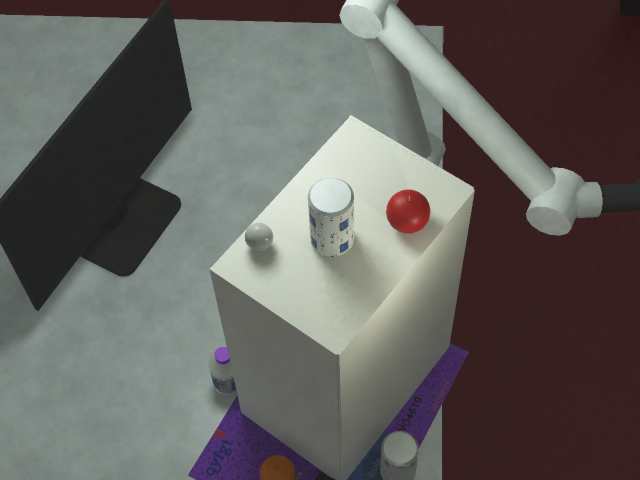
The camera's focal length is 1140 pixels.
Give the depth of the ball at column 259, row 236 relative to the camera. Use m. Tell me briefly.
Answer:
Close to 1.67 m.
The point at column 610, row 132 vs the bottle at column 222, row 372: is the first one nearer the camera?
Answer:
no
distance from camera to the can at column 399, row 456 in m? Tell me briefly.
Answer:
The depth is 1.99 m.
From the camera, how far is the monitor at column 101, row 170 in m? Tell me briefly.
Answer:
Close to 2.20 m.
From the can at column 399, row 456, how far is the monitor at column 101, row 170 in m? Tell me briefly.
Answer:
The distance is about 0.79 m.
